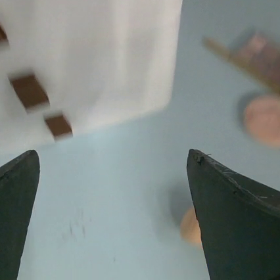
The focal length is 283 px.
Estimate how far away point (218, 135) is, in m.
0.321
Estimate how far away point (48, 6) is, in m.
0.170
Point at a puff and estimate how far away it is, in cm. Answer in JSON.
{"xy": [271, 120], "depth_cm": 30.6}
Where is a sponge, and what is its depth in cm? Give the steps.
Position in the image: (191, 227)
Opposite edges: (187, 209), (191, 244)
Apparent size = √((191 − 187)² + (244 − 209)²) = 35 px
Real size ≈ 3.1 cm
Depth = focal length × real size / apparent size = 283 × 3.1 / 35 = 25.1 cm
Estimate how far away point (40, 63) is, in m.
0.214
